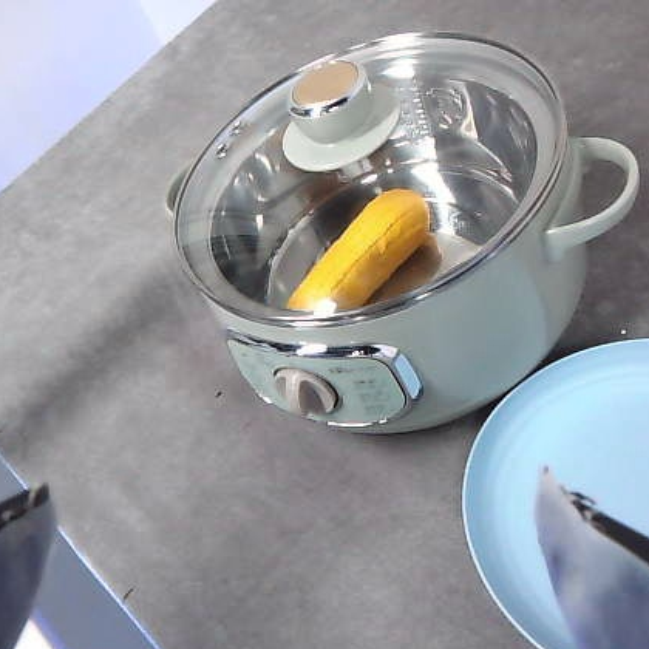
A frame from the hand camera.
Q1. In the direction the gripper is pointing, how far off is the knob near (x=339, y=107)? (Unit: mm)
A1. 286

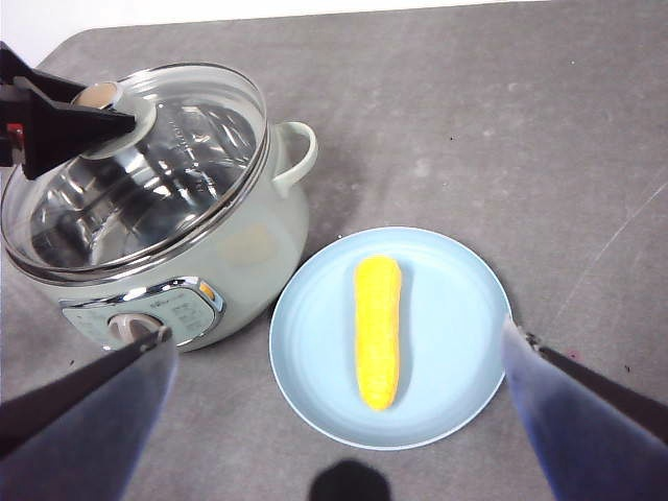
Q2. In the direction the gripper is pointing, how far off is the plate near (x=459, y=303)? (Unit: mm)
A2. 248

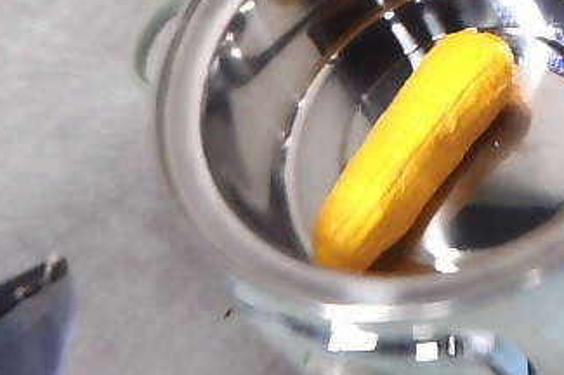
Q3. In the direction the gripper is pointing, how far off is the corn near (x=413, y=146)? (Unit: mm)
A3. 199

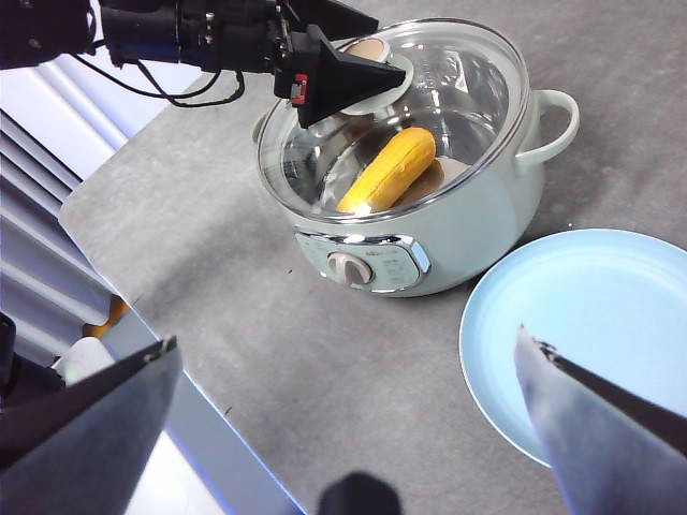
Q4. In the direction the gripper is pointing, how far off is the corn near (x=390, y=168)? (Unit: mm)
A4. 336

